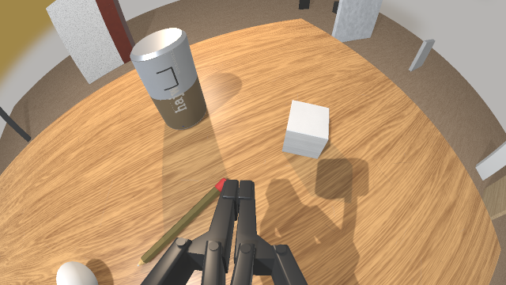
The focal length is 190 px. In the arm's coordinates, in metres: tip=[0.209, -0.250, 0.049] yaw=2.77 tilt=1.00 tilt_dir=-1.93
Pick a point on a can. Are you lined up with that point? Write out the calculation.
Can: at (170, 77)
Going straight down, the gripper lands at: (246, 212)
Error right in the picture ≈ -0.078 m
Error up in the picture ≈ 0.109 m
Picture right, in the arm's axes = (cos(yaw), sin(yaw)) = (cos(2.77), sin(2.77)) = (-0.932, 0.363)
Picture up, in the arm's axes = (-sin(yaw), cos(yaw)) = (-0.363, -0.932)
Move = error right · picture right + error up · picture up = -0.078 · (-0.932, 0.363) + 0.109 · (-0.363, -0.932) = (0.033, -0.130) m
Goal = tip + move = (0.209, -0.250) + (0.033, -0.130) = (0.242, -0.380) m
Length of the move = √(0.033² + (-0.130)²) = 0.134 m
Lined up (within 0.02 m)? 0.134 ≥ 0.02, so no
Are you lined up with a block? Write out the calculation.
Block: at (307, 130)
Going straight down, the gripper lands at: (246, 212)
Error right in the picture ≈ 0.062 m
Error up in the picture ≈ 0.075 m
Picture right, in the arm's axes = (cos(yaw), sin(yaw)) = (cos(2.77), sin(2.77)) = (-0.932, 0.363)
Picture up, in the arm's axes = (-sin(yaw), cos(yaw)) = (-0.363, -0.932)
Move = error right · picture right + error up · picture up = 0.062 · (-0.932, 0.363) + 0.075 · (-0.363, -0.932) = (-0.085, -0.047) m
Goal = tip + move = (0.209, -0.250) + (-0.085, -0.047) = (0.124, -0.297) m
Length of the move = √((-0.085)² + (-0.047)²) = 0.097 m
Lined up (within 0.02 m)? 0.097 ≥ 0.02, so no
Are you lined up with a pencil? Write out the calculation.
Pencil: at (182, 223)
Going straight down, the gripper lands at: (246, 212)
Error right in the picture ≈ -0.066 m
Error up in the picture ≈ -0.018 m
Picture right, in the arm's axes = (cos(yaw), sin(yaw)) = (cos(2.77), sin(2.77)) = (-0.932, 0.363)
Picture up, in the arm's axes = (-sin(yaw), cos(yaw)) = (-0.363, -0.932)
Move = error right · picture right + error up · picture up = -0.066 · (-0.932, 0.363) + (-0.018) · (-0.363, -0.932) = (0.068, -0.007) m
Goal = tip + move = (0.209, -0.250) + (0.068, -0.007) = (0.277, -0.257) m
Length of the move = √(0.068² + (-0.007)²) = 0.068 m
Lined up (within 0.02 m)? 0.068 ≥ 0.02, so no
